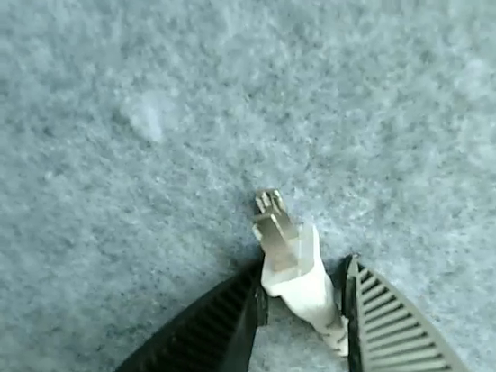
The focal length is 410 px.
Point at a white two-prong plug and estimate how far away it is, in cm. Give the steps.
Location: (294, 276)
Edges: (263, 286), (323, 267)
Span in pixels = sqrt((323 - 263)**2 + (286 - 267)**2) = 63 px
Actual span ~ 1.7 cm
Distance = focal length * actual span / span in pixels = 410 * 1.7 / 63 = 11.1 cm
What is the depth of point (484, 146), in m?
0.111
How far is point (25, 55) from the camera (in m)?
0.102
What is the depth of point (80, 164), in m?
0.117
